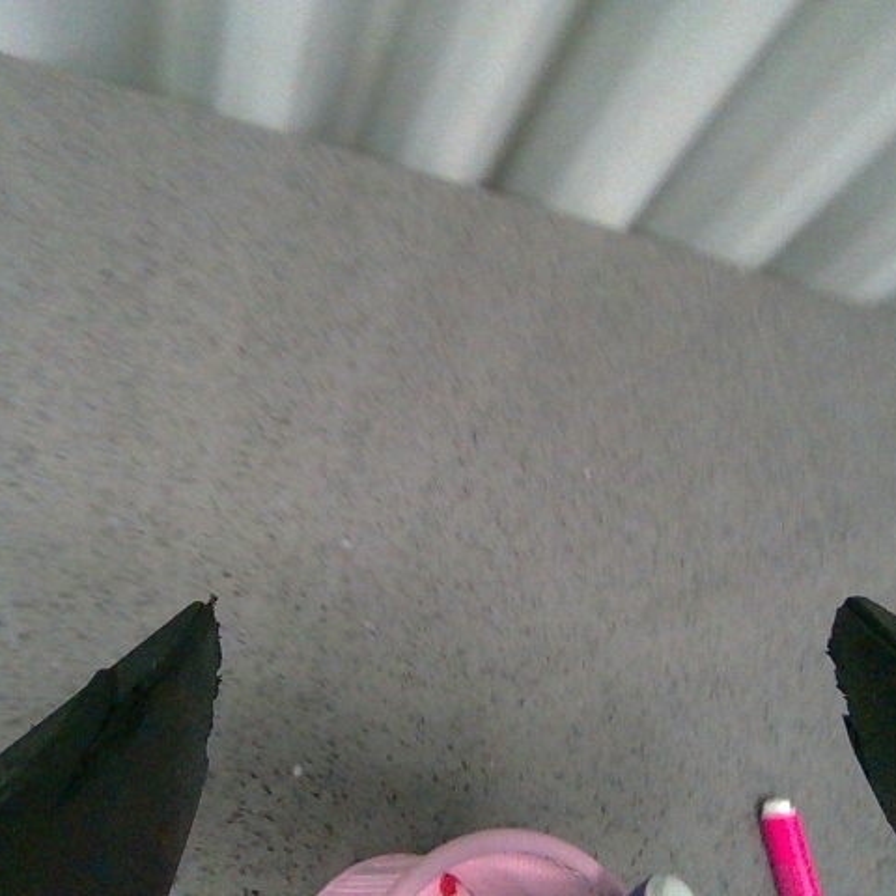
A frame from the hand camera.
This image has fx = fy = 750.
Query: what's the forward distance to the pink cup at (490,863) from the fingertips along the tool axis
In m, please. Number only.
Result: 0.044
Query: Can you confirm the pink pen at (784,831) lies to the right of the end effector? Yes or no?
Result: yes
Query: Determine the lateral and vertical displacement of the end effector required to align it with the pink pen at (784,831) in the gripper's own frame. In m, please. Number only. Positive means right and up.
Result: [0.140, -0.235]
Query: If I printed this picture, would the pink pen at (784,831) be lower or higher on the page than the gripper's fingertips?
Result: lower
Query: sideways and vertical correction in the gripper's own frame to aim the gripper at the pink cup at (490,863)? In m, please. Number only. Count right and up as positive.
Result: [0.003, -0.130]
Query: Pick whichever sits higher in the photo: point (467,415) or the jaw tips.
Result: point (467,415)
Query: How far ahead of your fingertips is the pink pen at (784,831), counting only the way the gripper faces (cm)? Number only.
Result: 12.2
